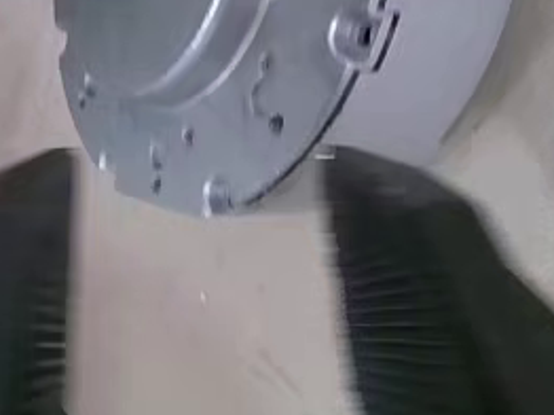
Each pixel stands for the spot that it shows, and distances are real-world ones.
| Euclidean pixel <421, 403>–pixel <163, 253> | 12.6 cm. |
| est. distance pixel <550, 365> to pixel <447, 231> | 1.4 cm. |
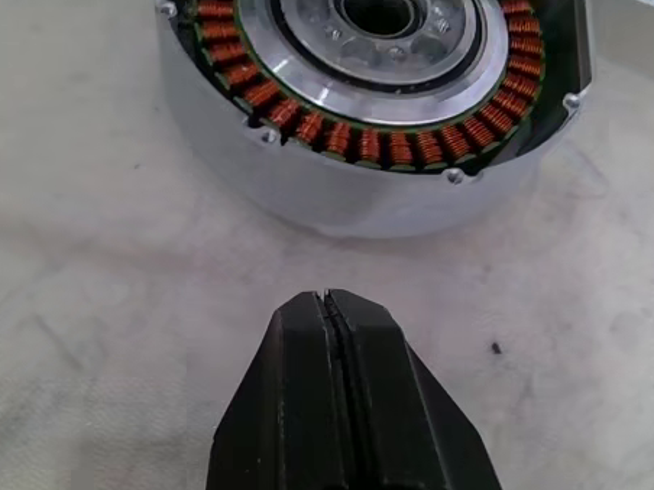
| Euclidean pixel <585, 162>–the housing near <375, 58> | 6.5 cm. |
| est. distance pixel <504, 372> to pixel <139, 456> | 7.5 cm. |
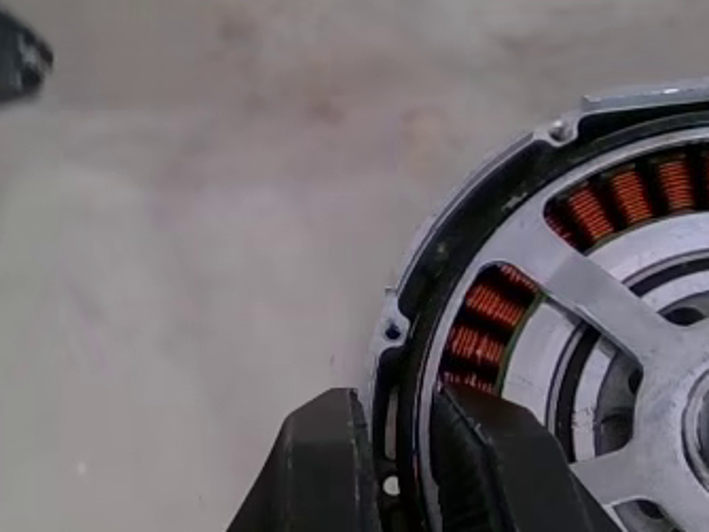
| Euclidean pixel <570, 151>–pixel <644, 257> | 1.6 cm. |
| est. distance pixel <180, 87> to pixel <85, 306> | 4.7 cm. |
